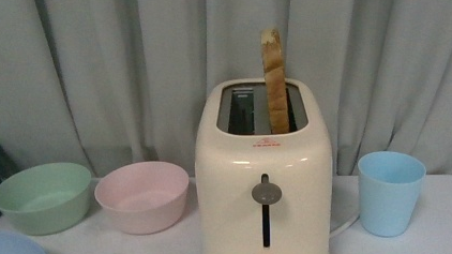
For the blue cup, is its width over 13 cm?
A. Yes
B. No
Answer: B.
How big is the blue cup along its longest side?
A. 10.2 cm
B. 6.8 cm
Answer: A.
i need the depth for the blue cup
A. 48.4 cm
B. 10.1 cm
C. 4.6 cm
D. 22.2 cm
Answer: A.
how far is the toaster at x=265, y=182 from the blue cup at x=391, y=214 in real life
A. 39.0 cm
B. 73.9 cm
C. 20.5 cm
D. 10.8 cm
Answer: C.
